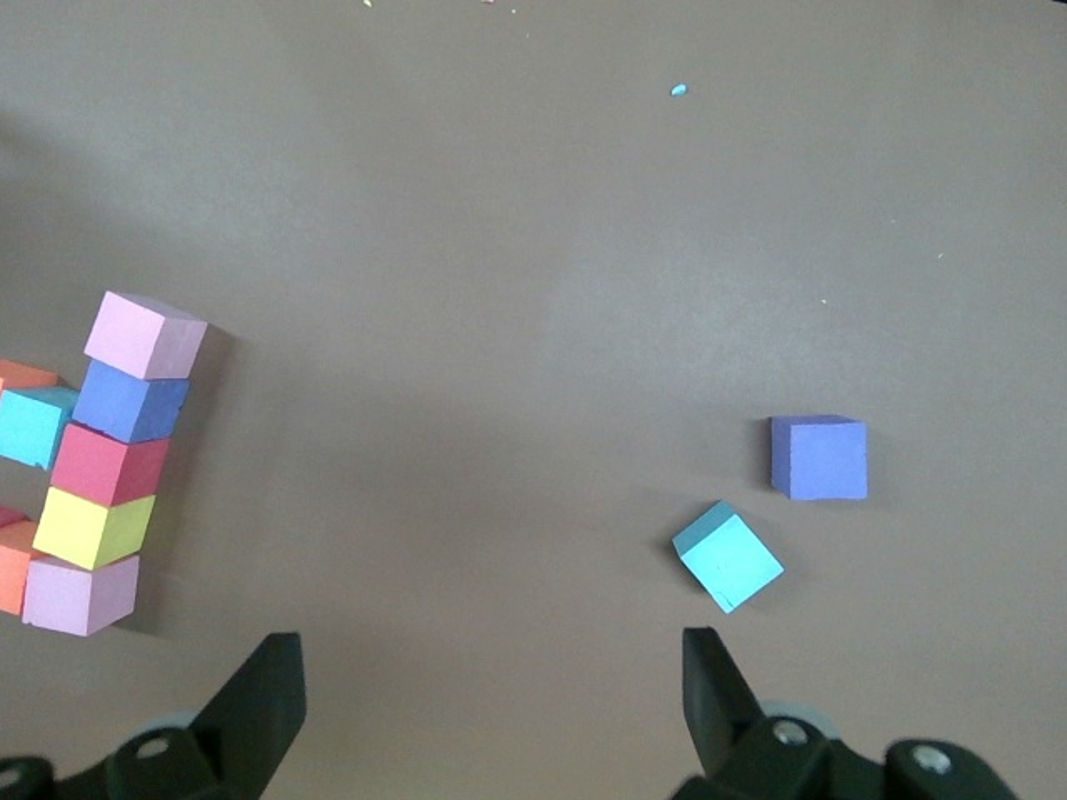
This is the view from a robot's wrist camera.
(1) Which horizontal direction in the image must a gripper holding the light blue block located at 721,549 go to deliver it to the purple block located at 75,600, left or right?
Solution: Left.
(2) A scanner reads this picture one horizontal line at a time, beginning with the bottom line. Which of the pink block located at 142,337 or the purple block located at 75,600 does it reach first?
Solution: The purple block.
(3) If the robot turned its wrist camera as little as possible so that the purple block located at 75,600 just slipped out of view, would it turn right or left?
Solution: Right.
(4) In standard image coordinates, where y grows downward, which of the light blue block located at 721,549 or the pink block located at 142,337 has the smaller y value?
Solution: The pink block.
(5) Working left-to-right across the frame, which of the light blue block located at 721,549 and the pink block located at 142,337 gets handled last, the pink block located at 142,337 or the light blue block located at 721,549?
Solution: The light blue block.
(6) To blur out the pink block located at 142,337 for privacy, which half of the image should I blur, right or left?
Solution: Left.
